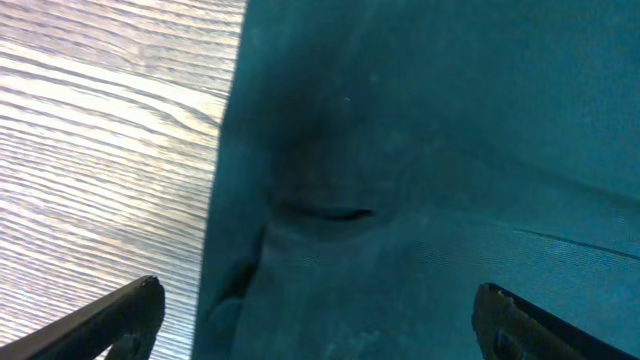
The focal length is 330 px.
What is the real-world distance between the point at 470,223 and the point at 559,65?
0.242 ft

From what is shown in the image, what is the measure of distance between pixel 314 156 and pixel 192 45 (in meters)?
0.072

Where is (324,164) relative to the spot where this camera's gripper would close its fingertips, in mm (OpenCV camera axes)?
(2, -41, 49)

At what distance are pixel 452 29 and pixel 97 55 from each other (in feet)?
0.509

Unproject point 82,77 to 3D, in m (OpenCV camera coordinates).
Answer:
(-0.109, -0.047, 0.146)

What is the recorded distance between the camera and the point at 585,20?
128 millimetres

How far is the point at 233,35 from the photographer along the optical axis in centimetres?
14.0

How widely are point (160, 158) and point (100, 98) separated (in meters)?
0.038

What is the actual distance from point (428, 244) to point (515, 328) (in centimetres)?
7.0

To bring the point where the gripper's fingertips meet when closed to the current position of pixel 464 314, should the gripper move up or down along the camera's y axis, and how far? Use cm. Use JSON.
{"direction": "down", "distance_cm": 2.8}

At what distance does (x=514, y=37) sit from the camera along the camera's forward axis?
131 millimetres

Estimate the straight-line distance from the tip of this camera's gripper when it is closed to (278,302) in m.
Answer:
0.067

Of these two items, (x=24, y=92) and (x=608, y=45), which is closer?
(x=608, y=45)

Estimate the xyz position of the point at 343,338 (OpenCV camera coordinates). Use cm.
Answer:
(1.1, 7.5, 15.4)

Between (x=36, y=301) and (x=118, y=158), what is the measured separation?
8.9cm

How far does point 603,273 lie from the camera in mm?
141

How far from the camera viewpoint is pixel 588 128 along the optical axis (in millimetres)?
133

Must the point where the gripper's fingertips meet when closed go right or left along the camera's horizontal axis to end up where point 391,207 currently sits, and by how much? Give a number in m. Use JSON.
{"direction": "right", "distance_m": 0.032}

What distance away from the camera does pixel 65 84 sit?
0.484 ft

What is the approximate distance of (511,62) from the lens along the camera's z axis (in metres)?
0.132

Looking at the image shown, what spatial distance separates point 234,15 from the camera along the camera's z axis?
0.138 meters

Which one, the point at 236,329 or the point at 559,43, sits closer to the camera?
the point at 559,43

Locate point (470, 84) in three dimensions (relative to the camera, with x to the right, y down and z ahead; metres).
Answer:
(0.062, -0.040, 0.134)

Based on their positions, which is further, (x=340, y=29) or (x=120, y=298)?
(x=340, y=29)

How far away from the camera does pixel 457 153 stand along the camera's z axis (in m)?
0.139

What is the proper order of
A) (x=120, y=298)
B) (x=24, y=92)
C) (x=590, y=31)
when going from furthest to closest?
(x=24, y=92), (x=590, y=31), (x=120, y=298)

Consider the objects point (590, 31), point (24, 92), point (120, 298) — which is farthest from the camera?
point (24, 92)
